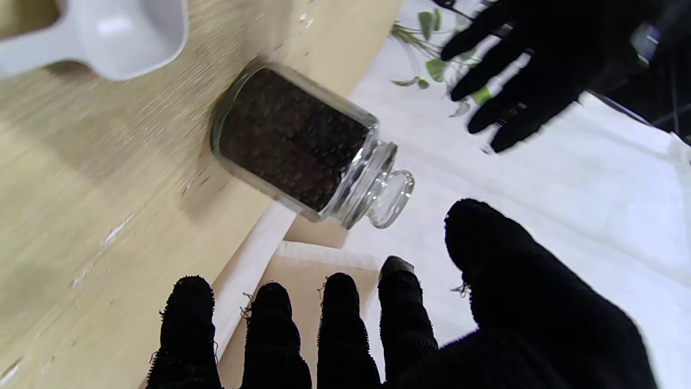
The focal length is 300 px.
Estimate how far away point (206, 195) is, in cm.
30.9
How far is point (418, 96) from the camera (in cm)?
90.3
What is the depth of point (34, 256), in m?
0.153
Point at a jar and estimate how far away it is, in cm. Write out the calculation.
Position in the image: (296, 142)
Edge pixels: (223, 97), (403, 205)
Span in the image = √((403 − 223)² + (205 − 97)²) = 210 px
Real span ≈ 18.1 cm
Distance from the camera = focal length × real span ÷ span in the image = 300 × 18.1 ÷ 210 = 25.9 cm
